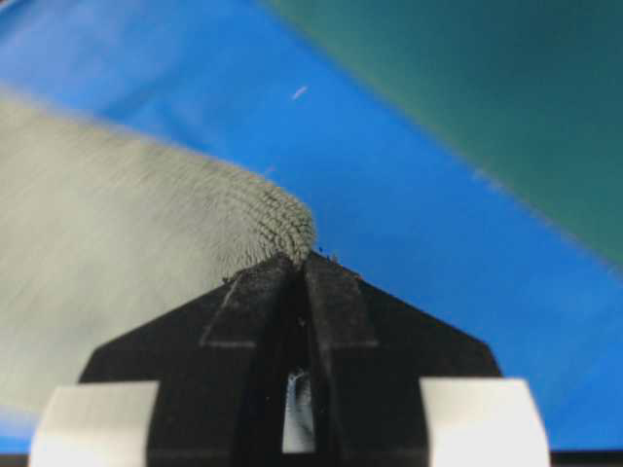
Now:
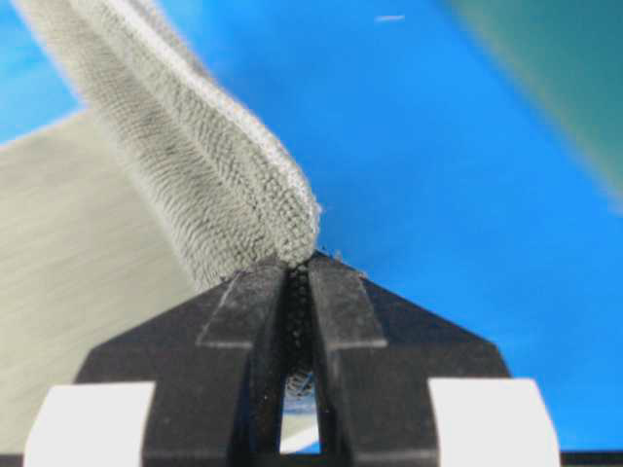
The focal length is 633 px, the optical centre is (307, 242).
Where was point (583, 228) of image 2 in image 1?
[498, 223]
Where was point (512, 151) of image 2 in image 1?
[427, 180]
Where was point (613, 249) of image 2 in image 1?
[527, 233]
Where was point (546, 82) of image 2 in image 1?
[438, 120]
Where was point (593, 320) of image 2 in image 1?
[521, 294]
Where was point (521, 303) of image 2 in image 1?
[458, 295]
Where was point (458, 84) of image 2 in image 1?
[374, 142]
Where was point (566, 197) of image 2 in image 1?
[478, 204]
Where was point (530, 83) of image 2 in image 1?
[428, 125]
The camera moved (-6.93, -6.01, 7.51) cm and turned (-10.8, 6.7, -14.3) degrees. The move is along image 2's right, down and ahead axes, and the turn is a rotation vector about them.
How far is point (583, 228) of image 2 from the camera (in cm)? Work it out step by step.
In image 1: (498, 223)
Lens distortion: small
Without the rotation = (498, 223) rotated by (10.8, -6.7, 14.3) degrees = (436, 144)
Parallax in x = 436 - 583 = -147 px
Pixels from centre = 436 - 307 = 129 px
Depth = (focal length * move right - pixels from centre * move ahead) / parallax = (633 * (-6.93) - 129 * 7.51) / (-147) = (-4386.69 - 968.79) / (-147) = -5355.48 / (-147) = 36.4 cm
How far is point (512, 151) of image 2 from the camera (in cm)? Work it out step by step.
In image 1: (427, 180)
Lens distortion: small
Without the rotation = (427, 180) rotated by (10.8, -6.7, 14.3) degrees = (382, 82)
Parallax in x = 382 - 512 = -130 px
Pixels from centre = 382 - 307 = 75 px
Depth = (focal length * move right - pixels from centre * move ahead) / parallax = (633 * (-6.93) - 75 * 7.51) / (-130) = (-4386.69 - 563.25) / (-130) = -4949.94 / (-130) = 38.1 cm
